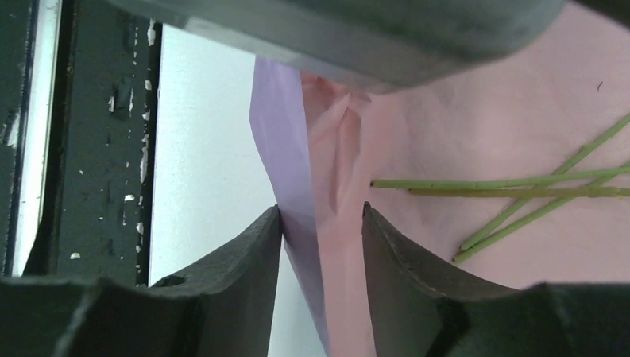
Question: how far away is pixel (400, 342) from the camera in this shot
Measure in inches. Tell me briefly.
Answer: The estimated depth of pixel (400, 342) from the camera is 2.9in.

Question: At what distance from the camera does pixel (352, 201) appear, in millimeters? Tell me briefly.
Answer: Pixel (352, 201) appears at a camera distance of 206mm.

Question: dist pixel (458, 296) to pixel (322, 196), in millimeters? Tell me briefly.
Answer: Measured in 3D, the distance from pixel (458, 296) to pixel (322, 196) is 140mm.

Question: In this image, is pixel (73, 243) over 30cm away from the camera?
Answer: nope

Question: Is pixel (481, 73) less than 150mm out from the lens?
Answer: nope

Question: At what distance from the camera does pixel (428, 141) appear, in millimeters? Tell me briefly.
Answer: Pixel (428, 141) is at a depth of 228mm.

